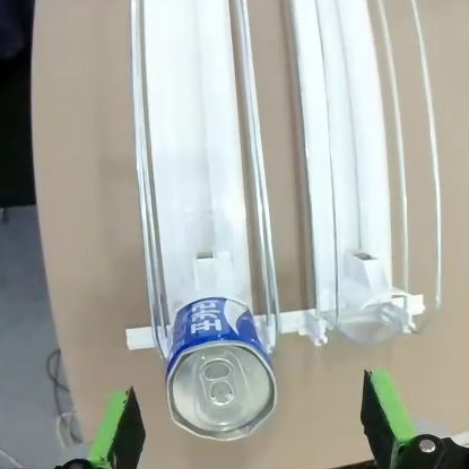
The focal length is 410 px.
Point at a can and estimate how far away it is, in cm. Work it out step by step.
Position in the image: (222, 380)
Edges: (167, 368), (271, 368)
Size in pixels = 271 - 167 = 104 px
Actual size ≈ 4.6 cm
Depth = focal length * actual size / size in pixels = 410 * 4.6 / 104 = 18.1 cm
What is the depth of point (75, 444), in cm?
127.7
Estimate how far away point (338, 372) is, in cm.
33.7
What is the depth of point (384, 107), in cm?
30.3
